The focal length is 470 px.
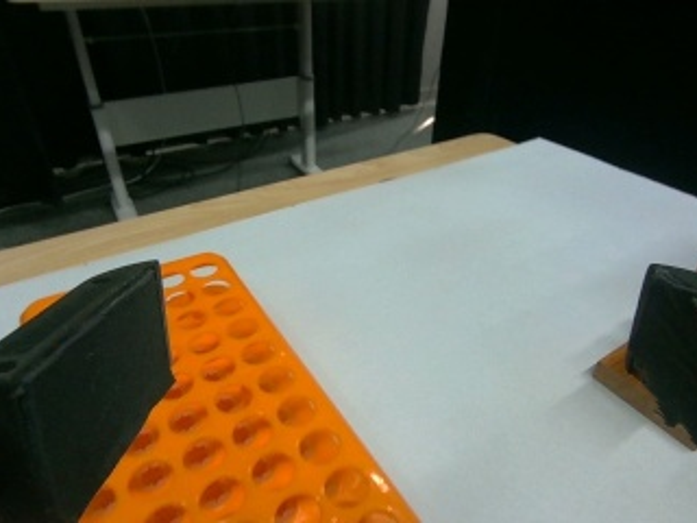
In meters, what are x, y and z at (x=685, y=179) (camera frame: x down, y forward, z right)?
(-0.172, 0.979, 0.707)

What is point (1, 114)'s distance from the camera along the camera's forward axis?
1.396m

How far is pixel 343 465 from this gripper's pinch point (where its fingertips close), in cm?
12.2

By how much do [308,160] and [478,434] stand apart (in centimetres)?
180.4

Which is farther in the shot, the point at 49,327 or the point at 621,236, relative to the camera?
the point at 621,236

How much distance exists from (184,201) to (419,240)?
1.543 m

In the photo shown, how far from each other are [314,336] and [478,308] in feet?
0.423

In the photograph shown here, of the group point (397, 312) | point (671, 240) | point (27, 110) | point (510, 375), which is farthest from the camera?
point (27, 110)

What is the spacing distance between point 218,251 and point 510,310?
0.252 m

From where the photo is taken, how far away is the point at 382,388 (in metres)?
0.298

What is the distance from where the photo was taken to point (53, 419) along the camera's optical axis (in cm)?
6.1

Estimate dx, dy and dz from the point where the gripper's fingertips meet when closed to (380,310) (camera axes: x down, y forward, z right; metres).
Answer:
(0.030, 0.249, 0.013)

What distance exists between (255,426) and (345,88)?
243.0 cm

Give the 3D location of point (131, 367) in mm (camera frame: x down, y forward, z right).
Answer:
(17, 78, -36)

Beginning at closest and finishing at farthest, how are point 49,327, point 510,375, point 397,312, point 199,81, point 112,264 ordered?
point 49,327 → point 510,375 → point 397,312 → point 112,264 → point 199,81

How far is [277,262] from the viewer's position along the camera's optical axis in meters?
0.410

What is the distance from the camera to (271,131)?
7.828 ft

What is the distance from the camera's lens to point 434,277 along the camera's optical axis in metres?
0.397

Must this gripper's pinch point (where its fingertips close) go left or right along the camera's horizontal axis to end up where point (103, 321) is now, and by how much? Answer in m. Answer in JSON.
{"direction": "left", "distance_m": 0.048}

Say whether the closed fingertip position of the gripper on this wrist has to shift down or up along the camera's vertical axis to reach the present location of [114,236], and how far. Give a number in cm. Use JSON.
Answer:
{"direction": "up", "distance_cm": 3.3}

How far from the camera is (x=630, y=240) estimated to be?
45.4cm

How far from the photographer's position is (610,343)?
1.107ft

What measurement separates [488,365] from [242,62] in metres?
2.031

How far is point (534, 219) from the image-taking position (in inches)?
19.10

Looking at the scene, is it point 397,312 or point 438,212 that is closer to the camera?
point 397,312

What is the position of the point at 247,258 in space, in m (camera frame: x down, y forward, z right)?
(-0.003, 0.415, -0.088)

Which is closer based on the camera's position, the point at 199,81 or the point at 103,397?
the point at 103,397
